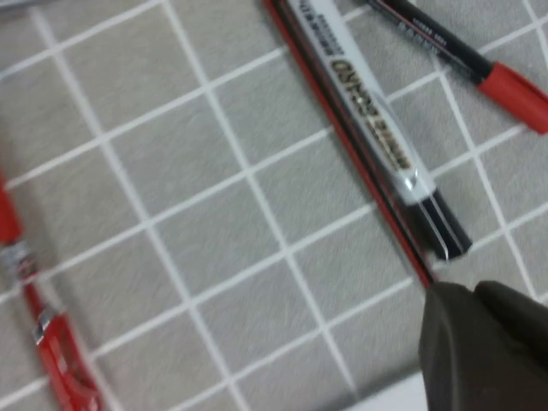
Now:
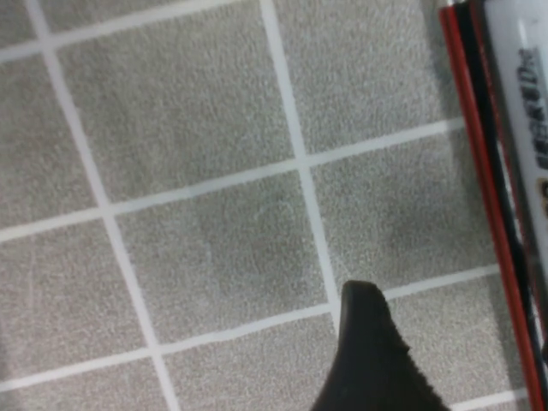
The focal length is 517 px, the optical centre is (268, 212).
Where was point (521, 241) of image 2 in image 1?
[337, 103]
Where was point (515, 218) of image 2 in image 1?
[329, 91]
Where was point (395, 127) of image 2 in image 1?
[252, 57]
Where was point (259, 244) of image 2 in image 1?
[196, 138]
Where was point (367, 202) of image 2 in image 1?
[250, 101]
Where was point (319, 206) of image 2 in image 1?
[224, 109]
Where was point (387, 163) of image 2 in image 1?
[254, 78]
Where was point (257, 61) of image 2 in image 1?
[170, 36]
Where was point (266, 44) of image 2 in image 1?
[173, 27]
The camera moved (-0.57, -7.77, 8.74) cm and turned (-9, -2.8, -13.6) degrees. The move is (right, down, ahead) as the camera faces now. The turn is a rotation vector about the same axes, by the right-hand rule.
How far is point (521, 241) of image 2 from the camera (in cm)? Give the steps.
Match in image 1: (337, 103)
Lens distortion: small
Corrected for the turn = (337, 103) rotated by (9, 2.8, 13.6) degrees = (401, 38)
Disparity in y = 38 - 241 = -203 px
Pixels from centre = 38 - 212 = -174 px
Depth = (focal length * move down - pixels from centre * move ahead) / disparity = (517 * (-7.77) - (-174) * 8.74) / (-203) = (-4017.09 - (-1520.76)) / (-203) = -2496.33 / (-203) = 12.3 cm
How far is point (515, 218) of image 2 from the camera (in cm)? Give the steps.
Match in image 1: (329, 91)
Lens distortion: small
Corrected for the turn = (329, 91) rotated by (9, 2.8, 13.6) degrees = (397, 23)
Disparity in y = 23 - 218 = -195 px
Pixels from centre = 23 - 212 = -189 px
Depth = (focal length * move down - pixels from centre * move ahead) / disparity = (517 * (-7.77) - (-189) * 8.74) / (-195) = (-4017.09 - (-1651.86)) / (-195) = -2365.23 / (-195) = 12.1 cm
